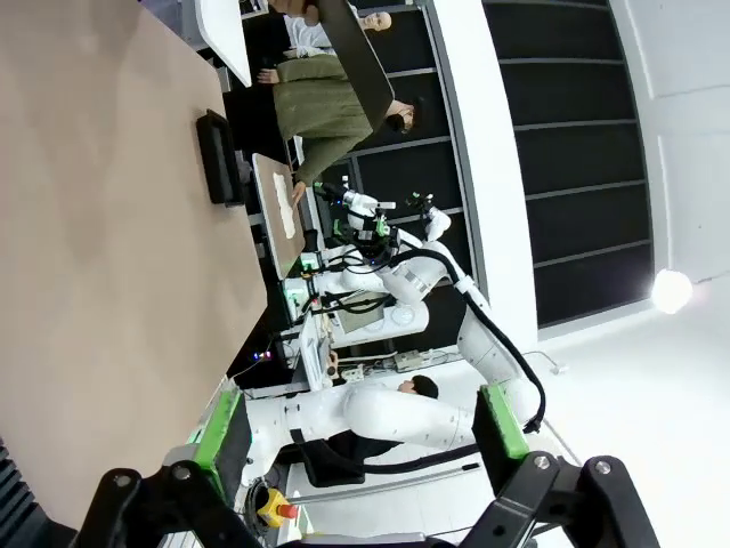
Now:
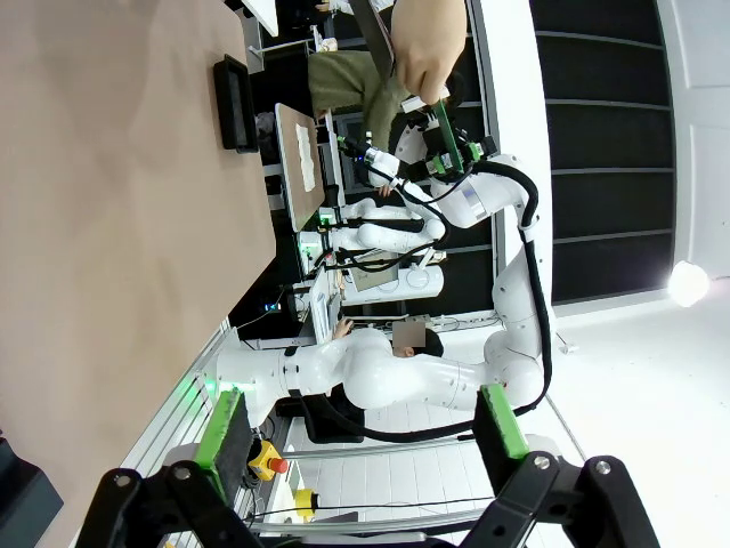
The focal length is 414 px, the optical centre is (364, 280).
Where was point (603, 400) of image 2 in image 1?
[600, 415]
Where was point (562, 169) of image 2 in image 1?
[536, 194]
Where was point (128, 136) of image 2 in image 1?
[125, 196]
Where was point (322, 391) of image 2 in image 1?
[322, 433]
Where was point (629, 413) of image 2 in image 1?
[627, 425]
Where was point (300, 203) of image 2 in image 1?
[283, 251]
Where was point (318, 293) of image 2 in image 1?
[307, 339]
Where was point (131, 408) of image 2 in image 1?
[149, 463]
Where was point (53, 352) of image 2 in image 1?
[72, 412]
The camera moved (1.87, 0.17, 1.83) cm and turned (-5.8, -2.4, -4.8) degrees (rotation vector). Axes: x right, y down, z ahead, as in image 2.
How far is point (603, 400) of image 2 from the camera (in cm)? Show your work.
In image 1: (600, 415)
Lens distortion: too large to triangulate
Depth ≈ 342.9 cm
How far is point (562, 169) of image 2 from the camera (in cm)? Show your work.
In image 1: (536, 194)
Lens distortion: too large to triangulate
Depth ≈ 460.0 cm
